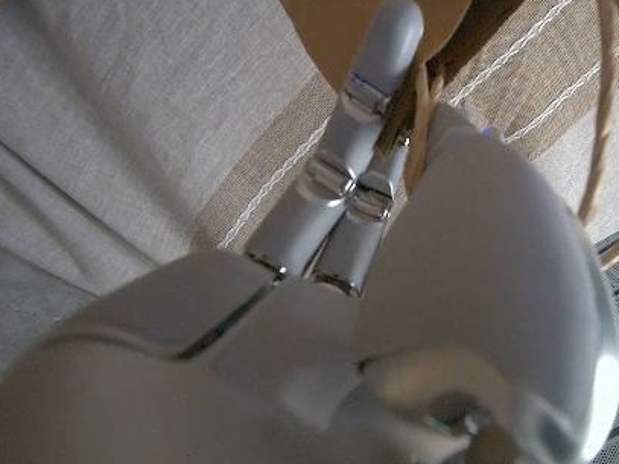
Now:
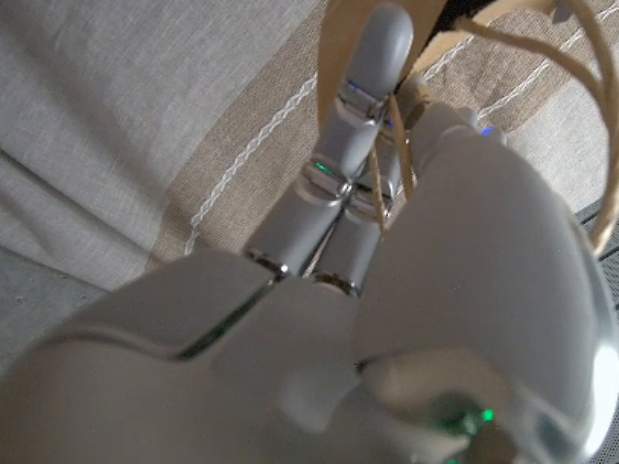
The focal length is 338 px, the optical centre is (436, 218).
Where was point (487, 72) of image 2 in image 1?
[505, 105]
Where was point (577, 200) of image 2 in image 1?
[600, 228]
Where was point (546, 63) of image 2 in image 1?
[565, 95]
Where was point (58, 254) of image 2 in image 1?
[94, 278]
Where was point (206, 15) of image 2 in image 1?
[238, 57]
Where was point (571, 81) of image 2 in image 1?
[591, 112]
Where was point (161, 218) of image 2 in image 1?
[189, 244]
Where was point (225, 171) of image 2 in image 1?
[250, 200]
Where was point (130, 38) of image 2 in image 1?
[168, 79]
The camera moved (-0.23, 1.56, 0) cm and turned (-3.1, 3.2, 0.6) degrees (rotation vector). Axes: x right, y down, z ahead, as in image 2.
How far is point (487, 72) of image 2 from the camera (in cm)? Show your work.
In image 1: (505, 105)
Lens distortion: small, but non-square pixels can throw off triangulation
Depth by eye ≈ 51.6 cm
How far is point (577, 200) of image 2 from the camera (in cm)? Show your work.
In image 1: (600, 228)
Lens distortion: small
With the camera's turn undone = (600, 228) rotated by (3.1, -3.2, -0.6) degrees = (577, 208)
Parallax in y = 208 - 200 = 8 px, too small to triangulate
Depth by eye ≈ 71.5 cm
